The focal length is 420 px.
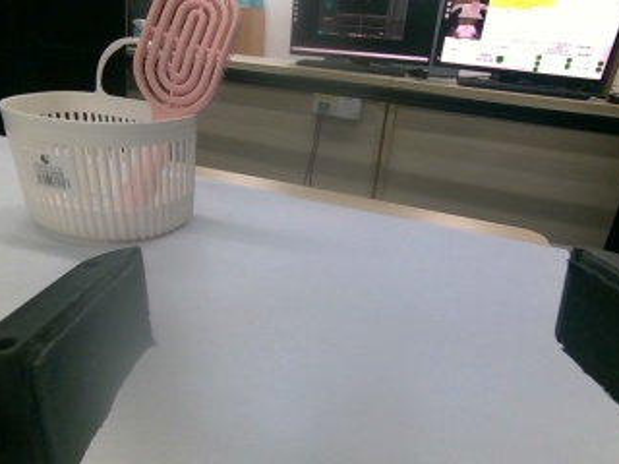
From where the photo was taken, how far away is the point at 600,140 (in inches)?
49.67

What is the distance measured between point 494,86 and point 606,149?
39.7 centimetres

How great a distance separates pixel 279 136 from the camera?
160.2 cm

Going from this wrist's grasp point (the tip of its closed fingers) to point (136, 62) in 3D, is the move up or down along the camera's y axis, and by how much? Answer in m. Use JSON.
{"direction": "up", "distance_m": 0.146}

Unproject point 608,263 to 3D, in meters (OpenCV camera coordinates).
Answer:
(0.056, 0.006, 0.078)

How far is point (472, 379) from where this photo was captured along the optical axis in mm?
235

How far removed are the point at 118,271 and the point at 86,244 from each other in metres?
0.31

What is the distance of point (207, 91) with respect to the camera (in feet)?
1.15

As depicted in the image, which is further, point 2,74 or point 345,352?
point 2,74

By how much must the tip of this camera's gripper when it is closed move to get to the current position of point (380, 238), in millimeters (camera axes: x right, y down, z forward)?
(57, 0, 283)

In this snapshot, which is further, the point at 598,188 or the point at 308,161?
the point at 308,161

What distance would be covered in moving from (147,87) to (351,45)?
1.56 m

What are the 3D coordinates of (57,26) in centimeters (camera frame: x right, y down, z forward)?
(-81.0, -66.1, 134.3)

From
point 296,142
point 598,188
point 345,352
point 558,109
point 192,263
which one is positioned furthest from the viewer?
point 296,142

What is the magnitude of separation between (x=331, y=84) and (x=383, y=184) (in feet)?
1.34

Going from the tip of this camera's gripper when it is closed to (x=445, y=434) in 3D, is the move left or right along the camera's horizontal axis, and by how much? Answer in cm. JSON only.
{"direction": "right", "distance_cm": 5.6}

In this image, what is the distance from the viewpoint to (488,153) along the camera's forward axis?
4.595ft

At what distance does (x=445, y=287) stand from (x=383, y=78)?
1228 millimetres

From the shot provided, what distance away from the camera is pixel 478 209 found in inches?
58.46

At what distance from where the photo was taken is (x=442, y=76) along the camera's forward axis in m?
1.62

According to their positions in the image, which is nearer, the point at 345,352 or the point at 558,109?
the point at 345,352

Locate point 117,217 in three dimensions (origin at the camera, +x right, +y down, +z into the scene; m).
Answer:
(-0.155, -0.012, 0.338)

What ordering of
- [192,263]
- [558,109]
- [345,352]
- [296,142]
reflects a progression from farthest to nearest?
[296,142] > [558,109] > [192,263] > [345,352]

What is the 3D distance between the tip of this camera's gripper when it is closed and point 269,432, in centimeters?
12.3

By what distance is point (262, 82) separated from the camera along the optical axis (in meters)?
1.52

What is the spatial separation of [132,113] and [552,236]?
4.742 ft

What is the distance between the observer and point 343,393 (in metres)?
0.22
